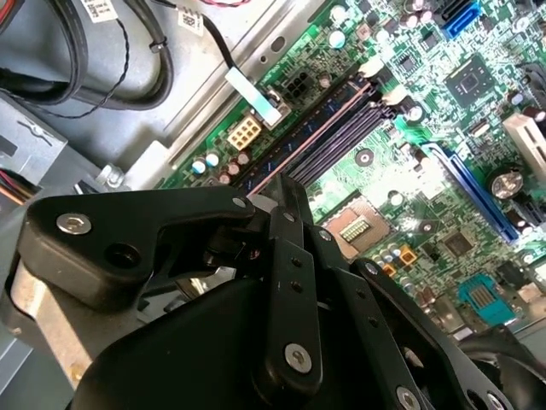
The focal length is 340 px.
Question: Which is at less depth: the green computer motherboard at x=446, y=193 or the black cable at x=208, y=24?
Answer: black cable

